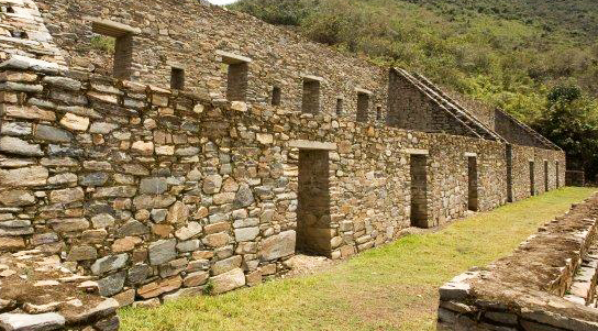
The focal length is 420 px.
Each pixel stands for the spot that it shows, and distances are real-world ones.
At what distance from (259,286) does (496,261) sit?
3.48m

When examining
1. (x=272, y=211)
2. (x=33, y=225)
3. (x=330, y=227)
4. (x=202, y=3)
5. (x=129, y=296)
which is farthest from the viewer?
(x=202, y=3)

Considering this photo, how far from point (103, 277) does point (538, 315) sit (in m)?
4.14

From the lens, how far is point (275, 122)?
22.9 ft

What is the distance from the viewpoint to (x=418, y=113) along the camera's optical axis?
1990cm

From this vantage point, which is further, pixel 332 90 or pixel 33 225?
pixel 332 90

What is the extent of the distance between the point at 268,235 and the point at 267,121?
188cm

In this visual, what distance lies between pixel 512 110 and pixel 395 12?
2864 centimetres

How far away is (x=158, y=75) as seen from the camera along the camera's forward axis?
9424 millimetres

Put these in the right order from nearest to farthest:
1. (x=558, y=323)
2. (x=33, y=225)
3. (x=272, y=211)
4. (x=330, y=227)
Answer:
(x=558, y=323) < (x=33, y=225) < (x=272, y=211) < (x=330, y=227)

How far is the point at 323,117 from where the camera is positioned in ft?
26.6

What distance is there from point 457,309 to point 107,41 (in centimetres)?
1135

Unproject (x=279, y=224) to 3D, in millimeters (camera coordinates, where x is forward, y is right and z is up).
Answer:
(7215, -361, -992)

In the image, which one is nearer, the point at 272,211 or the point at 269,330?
the point at 269,330

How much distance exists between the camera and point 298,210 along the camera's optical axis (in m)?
8.80

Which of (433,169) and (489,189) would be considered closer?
(433,169)

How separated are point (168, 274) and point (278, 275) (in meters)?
2.29

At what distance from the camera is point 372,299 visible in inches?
249

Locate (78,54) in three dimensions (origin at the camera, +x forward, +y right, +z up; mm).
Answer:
(7896, -4437, 2226)

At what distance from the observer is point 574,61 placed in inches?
2038

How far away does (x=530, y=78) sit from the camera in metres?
47.2

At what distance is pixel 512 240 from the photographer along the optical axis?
10617 mm

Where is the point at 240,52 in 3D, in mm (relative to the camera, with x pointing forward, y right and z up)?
(11555, -1694, 3204)
